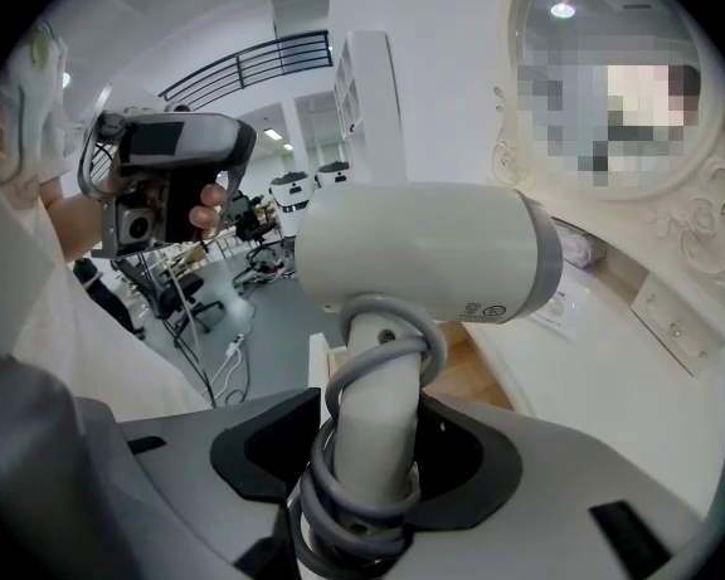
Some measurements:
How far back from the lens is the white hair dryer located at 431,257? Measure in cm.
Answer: That's 8.4 cm.
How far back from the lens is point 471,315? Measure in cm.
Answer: Approximately 9.4 cm.
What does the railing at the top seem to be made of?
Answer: It seems to be made of dark painted metal.
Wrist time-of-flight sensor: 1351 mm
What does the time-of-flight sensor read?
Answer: 1351 mm
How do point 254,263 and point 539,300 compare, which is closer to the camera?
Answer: Point 539,300 is nearer.
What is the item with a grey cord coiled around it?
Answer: It is a hair dryer.
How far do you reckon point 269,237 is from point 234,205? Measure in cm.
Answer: That's roughly 76.0 cm.
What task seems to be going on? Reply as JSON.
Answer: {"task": "handling a hair dryer with a gripper at a dressing table"}
